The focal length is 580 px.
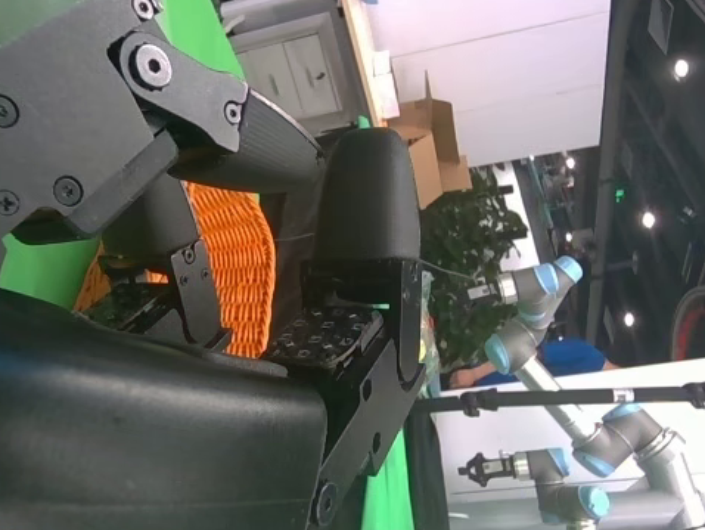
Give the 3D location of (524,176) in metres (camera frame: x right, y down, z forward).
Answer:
(1.369, -0.707, 4.602)

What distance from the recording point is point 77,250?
42.5cm

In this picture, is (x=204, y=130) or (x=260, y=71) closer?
(x=204, y=130)

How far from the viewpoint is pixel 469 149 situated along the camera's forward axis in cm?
278.3

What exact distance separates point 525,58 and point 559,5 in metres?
0.24

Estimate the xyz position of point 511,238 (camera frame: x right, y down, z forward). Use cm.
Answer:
(122.3, -20.6, 446.3)

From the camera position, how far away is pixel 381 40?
7.768 ft

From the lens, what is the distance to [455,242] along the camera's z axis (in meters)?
4.22

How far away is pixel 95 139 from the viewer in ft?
0.32

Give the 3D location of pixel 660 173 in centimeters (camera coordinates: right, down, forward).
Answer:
(239.1, -71.3, 448.3)

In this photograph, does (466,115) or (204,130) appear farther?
(466,115)

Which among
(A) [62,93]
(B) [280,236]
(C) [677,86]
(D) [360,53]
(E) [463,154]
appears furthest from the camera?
(C) [677,86]

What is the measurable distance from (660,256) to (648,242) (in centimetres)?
13.9

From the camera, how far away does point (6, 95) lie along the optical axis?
0.09m

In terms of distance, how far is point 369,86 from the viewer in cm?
213.4

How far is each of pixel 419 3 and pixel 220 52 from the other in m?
1.72

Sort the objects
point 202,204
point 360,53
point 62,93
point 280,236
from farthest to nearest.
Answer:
point 360,53, point 280,236, point 202,204, point 62,93

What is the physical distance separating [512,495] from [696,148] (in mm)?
3227

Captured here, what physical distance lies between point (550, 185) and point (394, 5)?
2822mm

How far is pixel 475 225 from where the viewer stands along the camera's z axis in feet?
14.20

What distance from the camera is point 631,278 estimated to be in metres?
5.02

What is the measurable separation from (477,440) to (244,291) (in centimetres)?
153.0

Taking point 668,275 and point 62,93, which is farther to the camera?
point 668,275
